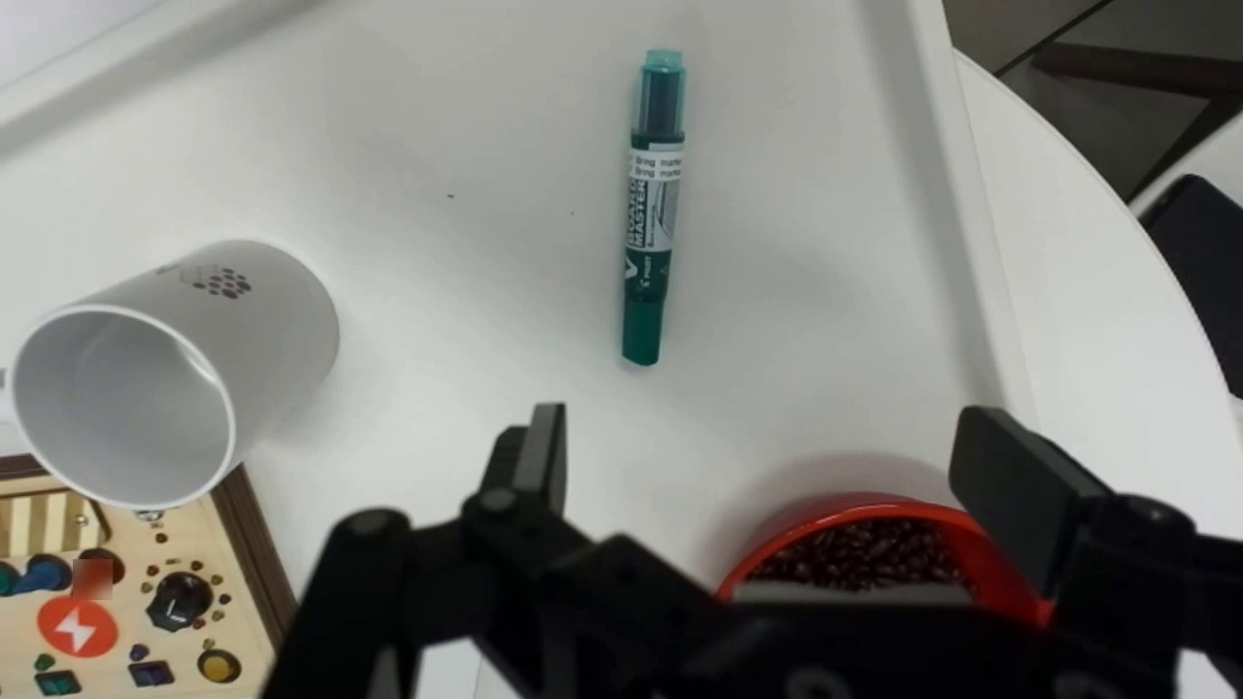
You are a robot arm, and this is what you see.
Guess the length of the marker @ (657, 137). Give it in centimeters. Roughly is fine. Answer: I'd say 14 cm.
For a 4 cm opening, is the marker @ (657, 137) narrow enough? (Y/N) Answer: Y
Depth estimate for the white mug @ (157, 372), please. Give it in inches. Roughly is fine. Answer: Maybe 13 in.
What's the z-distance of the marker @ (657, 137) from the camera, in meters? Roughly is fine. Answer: 0.29 m.
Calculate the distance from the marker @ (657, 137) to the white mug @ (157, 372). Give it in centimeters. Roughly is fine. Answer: Roughly 25 cm.
